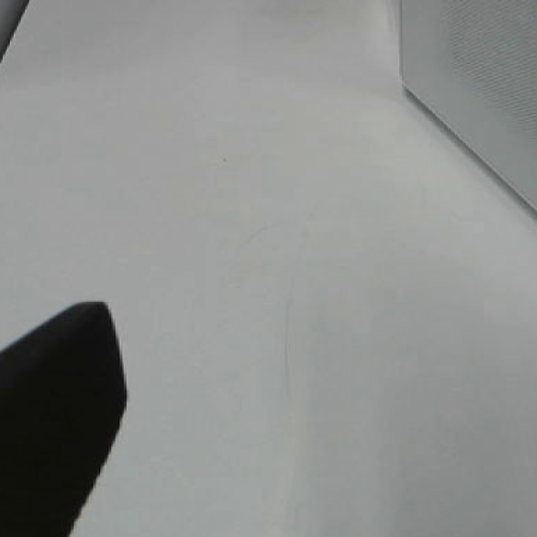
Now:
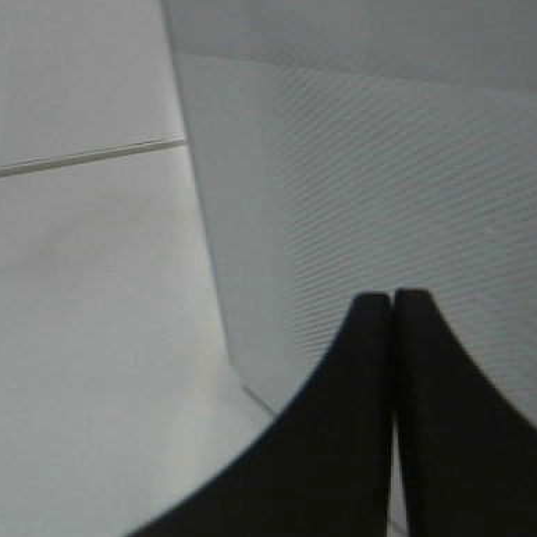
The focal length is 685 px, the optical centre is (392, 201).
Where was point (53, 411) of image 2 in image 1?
[297, 91]
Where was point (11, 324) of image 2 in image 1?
[270, 44]
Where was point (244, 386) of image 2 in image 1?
[406, 95]
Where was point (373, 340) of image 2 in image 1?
on the gripper
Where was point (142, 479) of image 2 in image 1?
[347, 129]
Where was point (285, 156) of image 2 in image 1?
out of view
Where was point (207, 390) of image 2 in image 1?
[385, 94]
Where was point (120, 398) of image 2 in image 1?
[334, 90]
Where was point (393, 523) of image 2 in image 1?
[482, 170]
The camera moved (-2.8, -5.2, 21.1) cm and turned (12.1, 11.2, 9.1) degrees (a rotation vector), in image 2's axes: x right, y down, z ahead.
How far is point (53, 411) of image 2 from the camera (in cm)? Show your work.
In image 1: (297, 91)
Lens distortion: small
With the camera's turn undone = (297, 91) rotated by (-12.1, -11.2, -9.1) degrees = (151, 263)
Parallax in y = 263 − 411 = -148 px
Pixels from centre = 263 − 201 = 62 px
Depth = (focal length × move down − pixels from centre × move ahead) ÷ parallax = (685 × (-5.2) − 62 × 21.1) ÷ (-148) = (-3562 − 1308.2) ÷ (-148) = -4870.2 ÷ (-148) = 32.9 cm
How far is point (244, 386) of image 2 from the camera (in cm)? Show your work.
In image 1: (406, 95)
Lens distortion: small
With the camera's turn undone = (406, 95) rotated by (-12.1, -11.2, -9.1) degrees = (266, 250)
Parallax in y = 250 − 386 = -136 px
Pixels from centre = 250 − 201 = 49 px
Depth = (focal length × move down − pixels from centre × move ahead) ÷ parallax = (685 × (-5.2) − 49 × 21.1) ÷ (-136) = (-3562 − 1033.9) ÷ (-136) = -4595.9 ÷ (-136) = 33.8 cm
